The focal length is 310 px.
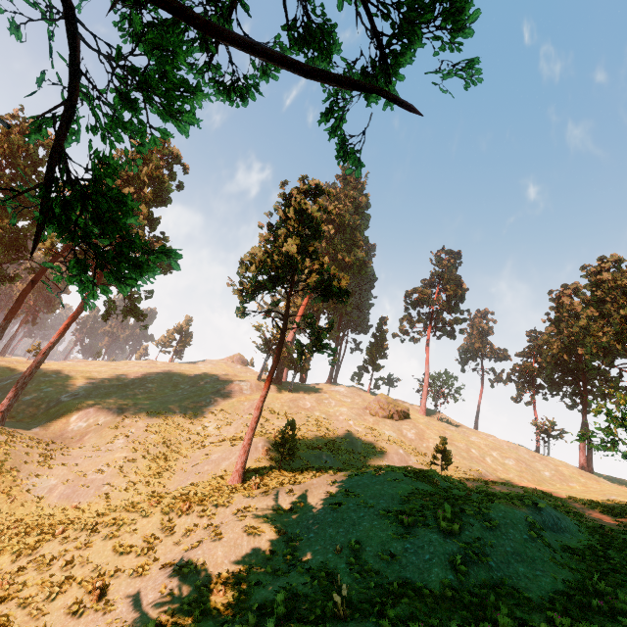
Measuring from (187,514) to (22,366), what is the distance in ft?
164

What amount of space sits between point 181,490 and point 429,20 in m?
22.2

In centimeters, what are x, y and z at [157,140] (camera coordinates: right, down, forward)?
(-199, -221, 400)

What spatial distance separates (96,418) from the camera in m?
32.6

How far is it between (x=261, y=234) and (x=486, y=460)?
35925 mm

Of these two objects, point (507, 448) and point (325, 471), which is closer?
point (325, 471)

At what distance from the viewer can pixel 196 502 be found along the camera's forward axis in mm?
16750

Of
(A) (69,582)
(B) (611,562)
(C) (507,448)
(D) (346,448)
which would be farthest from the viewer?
(C) (507,448)

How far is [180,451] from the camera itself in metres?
28.6

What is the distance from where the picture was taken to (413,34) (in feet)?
16.1

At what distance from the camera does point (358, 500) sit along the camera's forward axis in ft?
47.2

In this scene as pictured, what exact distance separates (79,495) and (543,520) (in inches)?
1080

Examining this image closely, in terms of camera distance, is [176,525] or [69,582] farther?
[176,525]

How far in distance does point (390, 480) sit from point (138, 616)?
437 inches

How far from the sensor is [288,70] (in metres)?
2.96

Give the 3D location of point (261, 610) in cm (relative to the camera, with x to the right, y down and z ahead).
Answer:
(-152, 864, 911)

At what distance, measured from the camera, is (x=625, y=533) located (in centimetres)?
1433

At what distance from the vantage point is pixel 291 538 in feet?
43.2

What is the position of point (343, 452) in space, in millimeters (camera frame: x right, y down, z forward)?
(2868, 13307, 30094)

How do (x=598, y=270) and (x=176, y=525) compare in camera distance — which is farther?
(x=598, y=270)

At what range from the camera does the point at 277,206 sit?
2511cm

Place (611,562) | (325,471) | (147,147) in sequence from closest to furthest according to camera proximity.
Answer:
(147,147) → (611,562) → (325,471)

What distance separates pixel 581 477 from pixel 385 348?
33.4 m
